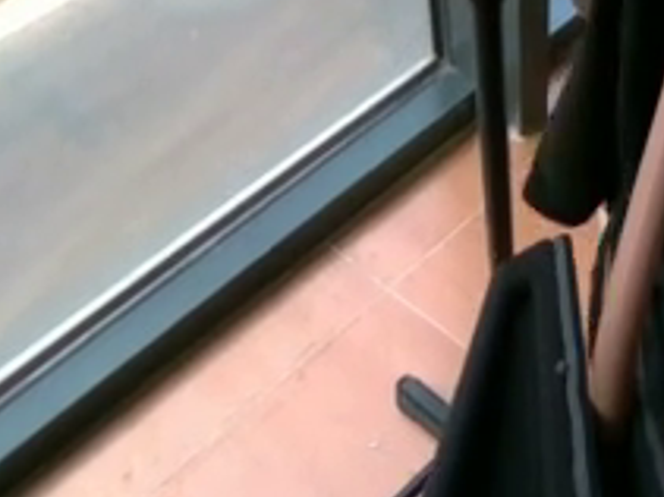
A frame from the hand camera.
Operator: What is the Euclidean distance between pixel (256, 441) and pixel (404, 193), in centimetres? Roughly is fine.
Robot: 43 centimetres
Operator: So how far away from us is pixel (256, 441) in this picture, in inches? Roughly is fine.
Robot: 50 inches
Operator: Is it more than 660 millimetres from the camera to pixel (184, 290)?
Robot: Yep
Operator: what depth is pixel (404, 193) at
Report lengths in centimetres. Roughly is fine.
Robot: 148 centimetres
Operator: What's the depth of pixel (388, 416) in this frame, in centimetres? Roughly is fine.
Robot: 126 centimetres
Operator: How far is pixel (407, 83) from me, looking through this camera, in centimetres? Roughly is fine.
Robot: 157 centimetres
